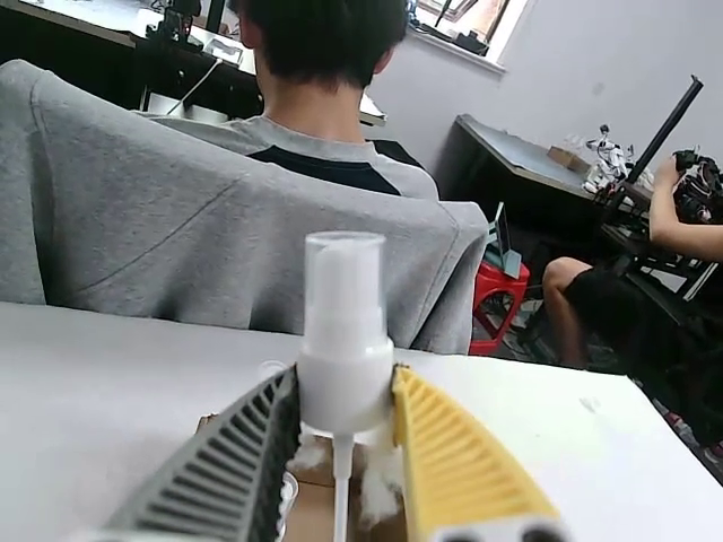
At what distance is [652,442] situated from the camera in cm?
61.2

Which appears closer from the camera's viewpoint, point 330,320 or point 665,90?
point 330,320

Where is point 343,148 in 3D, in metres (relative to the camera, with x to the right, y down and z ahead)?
(-0.019, -0.129, 0.526)

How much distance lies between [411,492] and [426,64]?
261.2 cm

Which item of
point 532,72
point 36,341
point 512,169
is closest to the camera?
point 36,341

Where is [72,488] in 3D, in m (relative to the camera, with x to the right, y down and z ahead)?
(-0.189, 0.141, 0.335)

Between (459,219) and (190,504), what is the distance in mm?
468

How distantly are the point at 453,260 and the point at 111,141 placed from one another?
33.7 centimetres

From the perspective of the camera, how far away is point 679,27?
2550 mm

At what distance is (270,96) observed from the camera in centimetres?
53.3

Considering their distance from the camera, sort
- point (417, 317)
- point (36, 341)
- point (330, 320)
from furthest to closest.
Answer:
point (417, 317), point (36, 341), point (330, 320)

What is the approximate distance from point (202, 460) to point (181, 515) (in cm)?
1.2

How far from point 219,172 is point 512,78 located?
248.6 centimetres

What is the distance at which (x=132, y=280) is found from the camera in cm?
46.5

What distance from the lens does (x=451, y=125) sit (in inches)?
104.17

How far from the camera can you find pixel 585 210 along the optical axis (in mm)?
2320

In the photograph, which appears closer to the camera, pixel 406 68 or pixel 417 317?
pixel 417 317

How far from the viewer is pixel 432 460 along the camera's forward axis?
3.61 inches

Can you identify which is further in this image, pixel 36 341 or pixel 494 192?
pixel 494 192

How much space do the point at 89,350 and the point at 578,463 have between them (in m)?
0.48

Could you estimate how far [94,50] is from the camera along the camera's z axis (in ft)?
4.30

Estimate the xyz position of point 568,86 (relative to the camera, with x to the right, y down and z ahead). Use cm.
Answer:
(106.0, -96.1, 262.5)

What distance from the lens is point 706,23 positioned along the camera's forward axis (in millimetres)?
2552
